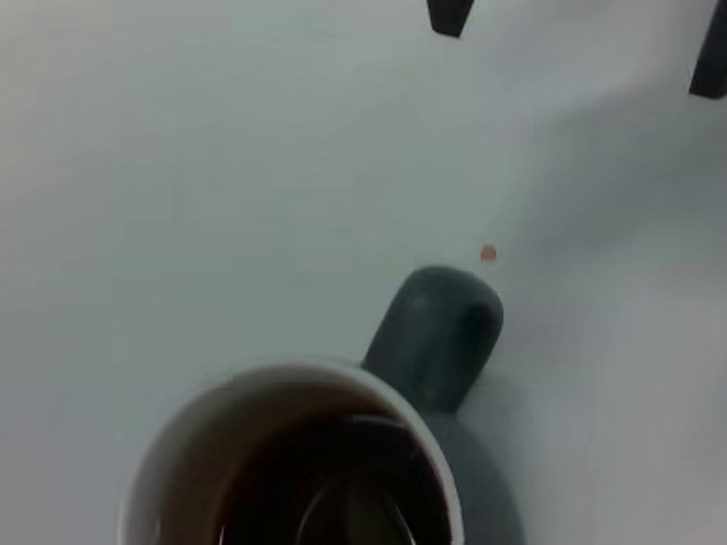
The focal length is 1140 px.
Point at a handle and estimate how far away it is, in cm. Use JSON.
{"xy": [434, 339], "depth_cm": 26.5}
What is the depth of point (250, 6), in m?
0.392
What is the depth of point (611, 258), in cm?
32.8
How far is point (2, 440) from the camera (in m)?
0.372
